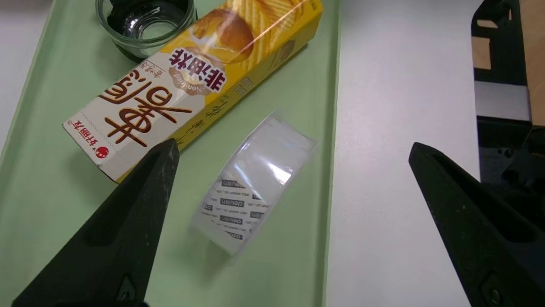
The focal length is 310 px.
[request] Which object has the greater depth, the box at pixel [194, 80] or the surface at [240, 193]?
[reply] box at pixel [194, 80]
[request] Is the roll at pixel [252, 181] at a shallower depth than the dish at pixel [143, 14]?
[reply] Yes.
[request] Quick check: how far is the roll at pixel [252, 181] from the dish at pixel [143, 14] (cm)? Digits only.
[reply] 21.2
